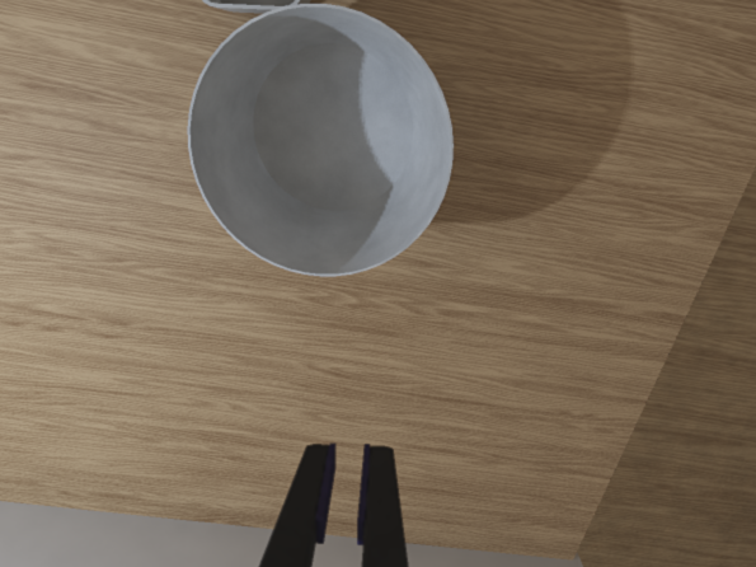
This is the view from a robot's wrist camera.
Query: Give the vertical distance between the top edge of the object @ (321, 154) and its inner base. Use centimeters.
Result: 11
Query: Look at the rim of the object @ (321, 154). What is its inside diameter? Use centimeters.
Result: 18
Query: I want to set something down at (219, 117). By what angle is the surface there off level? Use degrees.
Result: 81
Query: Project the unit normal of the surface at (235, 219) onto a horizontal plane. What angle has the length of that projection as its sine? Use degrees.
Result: 86
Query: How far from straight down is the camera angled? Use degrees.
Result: 23
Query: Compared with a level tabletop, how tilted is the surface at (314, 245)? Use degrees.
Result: 81
